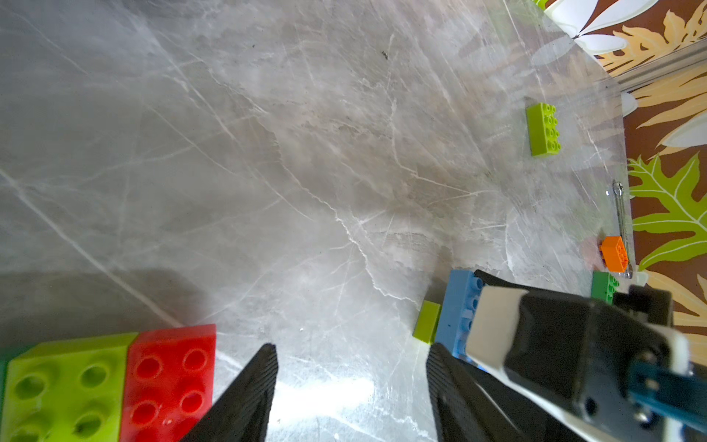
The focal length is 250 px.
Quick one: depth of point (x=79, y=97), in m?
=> Roughly 0.127 meters.
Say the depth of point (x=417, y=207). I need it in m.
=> It's about 0.233 meters away.
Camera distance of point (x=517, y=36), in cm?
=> About 35.2 centimeters from the camera.
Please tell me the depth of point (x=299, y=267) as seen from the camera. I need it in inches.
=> I'd say 6.9 inches.
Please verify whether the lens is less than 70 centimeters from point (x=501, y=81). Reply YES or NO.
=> YES
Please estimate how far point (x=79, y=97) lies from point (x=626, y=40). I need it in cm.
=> That's roughly 82.8 centimeters.
